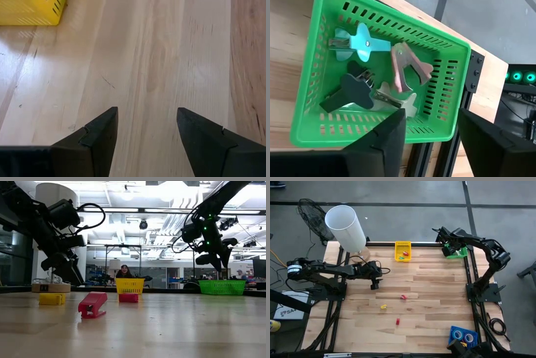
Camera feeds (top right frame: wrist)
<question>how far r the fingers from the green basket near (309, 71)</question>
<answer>approx. 8.7 centimetres</answer>
